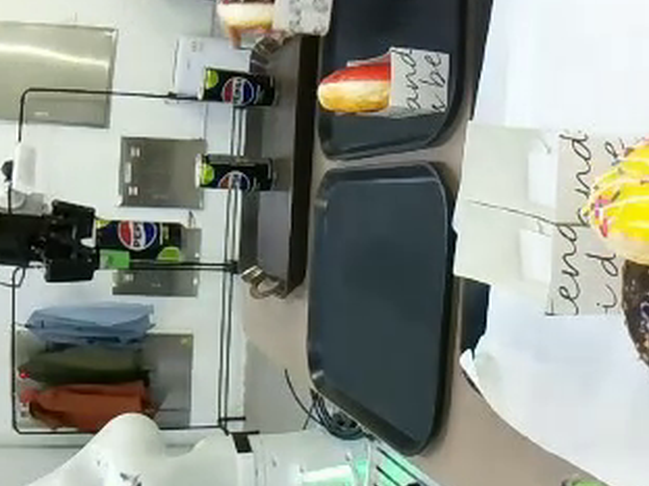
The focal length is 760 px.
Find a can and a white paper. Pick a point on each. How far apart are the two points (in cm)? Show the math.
Can: pixel (225, 84), depth ≈ 102.4 cm
White paper: pixel (645, 11), depth ≈ 36.7 cm
Offset across the image ≈ 33.6 cm
Depth offset = 102.4 − 36.7 = 65.7 cm
Total distance = √(offset across the image² + depth offset²) = √(33.6² + 65.7²) = 73.8 cm
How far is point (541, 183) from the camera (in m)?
0.398
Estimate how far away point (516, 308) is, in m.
0.492
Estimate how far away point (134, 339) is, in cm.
480.3
